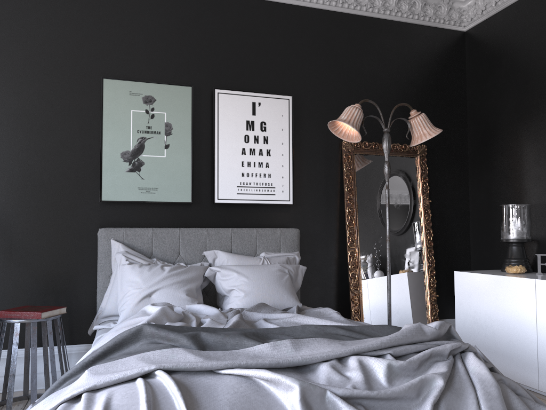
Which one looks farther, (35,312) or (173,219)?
(173,219)

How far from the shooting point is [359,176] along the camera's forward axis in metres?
4.78

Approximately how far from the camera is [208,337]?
2165mm

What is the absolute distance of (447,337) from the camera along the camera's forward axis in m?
2.53

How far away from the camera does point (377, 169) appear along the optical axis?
4.86m

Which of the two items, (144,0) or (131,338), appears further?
(144,0)

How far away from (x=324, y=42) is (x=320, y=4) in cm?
38

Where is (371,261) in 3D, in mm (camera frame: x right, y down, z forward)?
(982, 464, 4692)

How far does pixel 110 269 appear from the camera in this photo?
3896mm

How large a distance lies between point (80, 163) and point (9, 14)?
1.34m

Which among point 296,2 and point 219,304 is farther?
point 296,2

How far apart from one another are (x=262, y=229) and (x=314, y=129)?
1161 mm

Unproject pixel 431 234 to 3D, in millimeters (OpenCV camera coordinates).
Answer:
(1646, 210, 4923)

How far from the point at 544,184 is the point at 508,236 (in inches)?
22.5

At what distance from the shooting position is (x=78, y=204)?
4.00 metres

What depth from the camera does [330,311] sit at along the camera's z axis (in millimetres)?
3289

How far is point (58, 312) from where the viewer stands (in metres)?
3.35

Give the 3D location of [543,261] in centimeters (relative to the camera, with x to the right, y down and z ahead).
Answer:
(248, 43, 433)

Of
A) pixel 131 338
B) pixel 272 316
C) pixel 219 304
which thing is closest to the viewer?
pixel 131 338

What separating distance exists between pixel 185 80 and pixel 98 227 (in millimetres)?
1535

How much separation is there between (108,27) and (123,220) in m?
1.69

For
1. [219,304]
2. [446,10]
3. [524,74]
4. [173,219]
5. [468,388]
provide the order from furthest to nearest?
[446,10], [524,74], [173,219], [219,304], [468,388]

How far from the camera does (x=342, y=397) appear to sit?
5.82 feet
